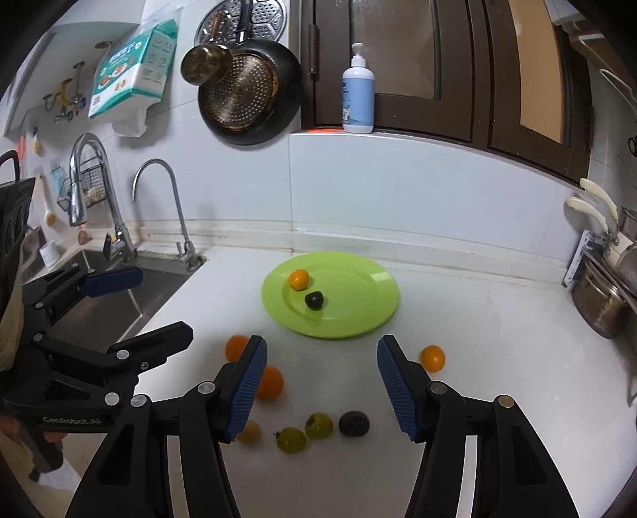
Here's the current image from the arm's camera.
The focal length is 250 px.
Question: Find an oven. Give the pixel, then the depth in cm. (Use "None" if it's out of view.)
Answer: None

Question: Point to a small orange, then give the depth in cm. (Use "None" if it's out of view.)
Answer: (433, 357), 26.2 cm

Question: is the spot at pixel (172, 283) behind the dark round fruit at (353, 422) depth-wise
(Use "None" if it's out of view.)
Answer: Yes.

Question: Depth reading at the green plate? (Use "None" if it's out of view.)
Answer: 33.9 cm.

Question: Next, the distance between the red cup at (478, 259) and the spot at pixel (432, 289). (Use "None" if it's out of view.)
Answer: None

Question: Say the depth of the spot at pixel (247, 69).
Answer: 30.3 cm.

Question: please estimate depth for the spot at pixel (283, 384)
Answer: 24.3 cm.

